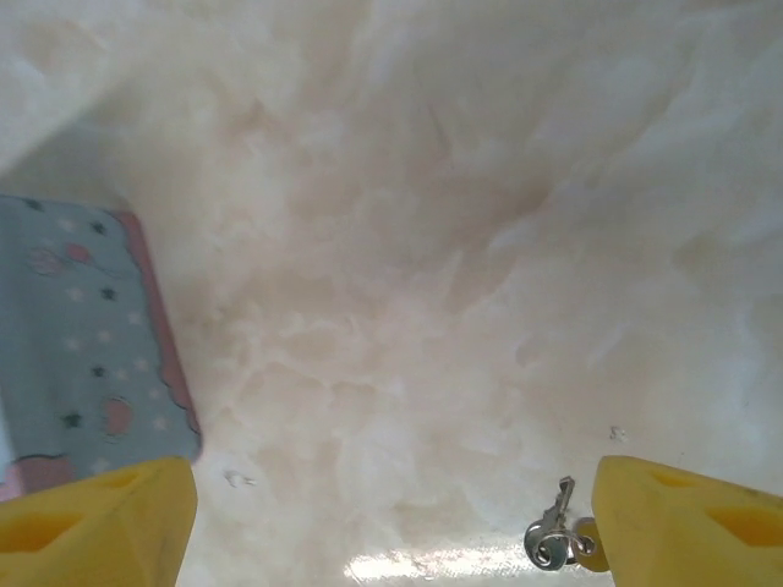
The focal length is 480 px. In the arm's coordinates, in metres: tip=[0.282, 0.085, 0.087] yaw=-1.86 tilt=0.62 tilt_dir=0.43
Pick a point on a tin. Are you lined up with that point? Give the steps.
Tin: at (74, 367)
Where the gripper would land if lowered vertically: (489, 402)
Error right in the picture: about -0.139 m
Error up in the picture: about 0.011 m
Picture right, in the arm's axes = (cos(yaw), sin(yaw)) = (cos(-1.86), sin(-1.86)) = (-0.285, -0.958)
Picture up, in the arm's axes = (-sin(yaw), cos(yaw)) = (0.958, -0.285)
Move = error right * picture right + error up * picture up = -0.139 * (-0.285, -0.958) + 0.011 * (0.958, -0.285) = (0.050, 0.130) m
New position = tip + move = (0.282, 0.085) + (0.050, 0.130) = (0.332, 0.215) m
Distance to move = sqrt(0.050^2 + 0.130^2) = 0.139 m
Lined up (within 0.02 m)? 0.139 >= 0.02, so no
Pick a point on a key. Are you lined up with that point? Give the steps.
Key: at (553, 533)
Where the gripper would land if lowered vertically: (489, 402)
Error right in the picture: about 0.022 m
Error up in the picture: about -0.042 m
Picture right, in the arm's axes = (cos(yaw), sin(yaw)) = (cos(-1.86), sin(-1.86)) = (-0.285, -0.958)
Picture up, in the arm's axes = (-sin(yaw), cos(yaw)) = (0.958, -0.285)
Move = error right * picture right + error up * picture up = 0.022 * (-0.285, -0.958) + (-0.042) * (0.958, -0.285) = (-0.047, -0.009) m
New position = tip + move = (0.282, 0.085) + (-0.047, -0.009) = (0.235, 0.076) m
Distance to move = sqrt((-0.047)^2 + (-0.009)^2) = 0.048 m
Lined up (within 0.02 m)? 0.048 >= 0.02, so no
